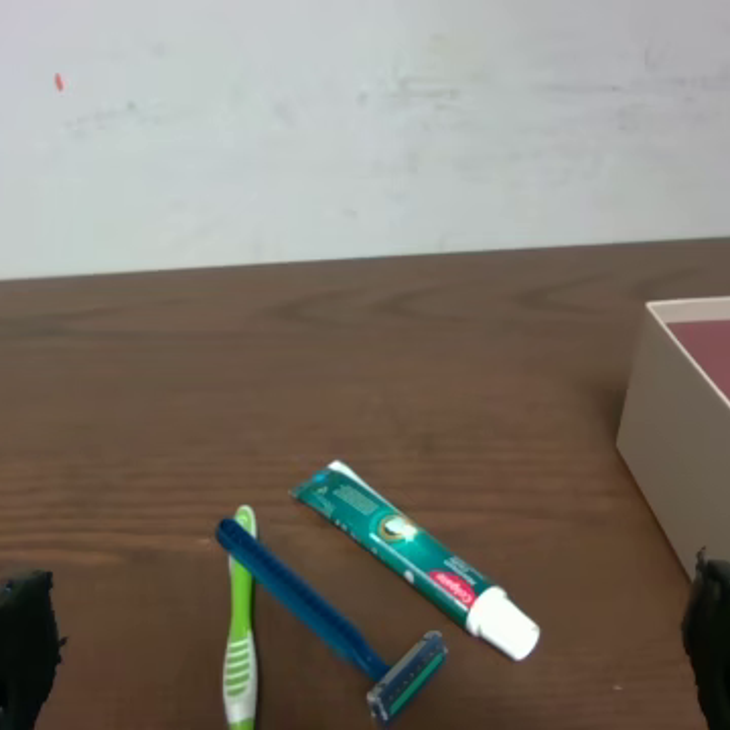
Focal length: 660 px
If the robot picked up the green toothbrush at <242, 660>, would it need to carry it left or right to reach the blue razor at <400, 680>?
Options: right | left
right
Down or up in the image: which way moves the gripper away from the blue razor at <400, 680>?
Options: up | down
up
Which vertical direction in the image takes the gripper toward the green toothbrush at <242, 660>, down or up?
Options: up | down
down
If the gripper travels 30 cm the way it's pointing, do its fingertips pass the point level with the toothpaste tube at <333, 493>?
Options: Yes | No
Yes
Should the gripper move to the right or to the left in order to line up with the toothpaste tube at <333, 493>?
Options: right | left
left
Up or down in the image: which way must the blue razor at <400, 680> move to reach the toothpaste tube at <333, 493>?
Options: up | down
up
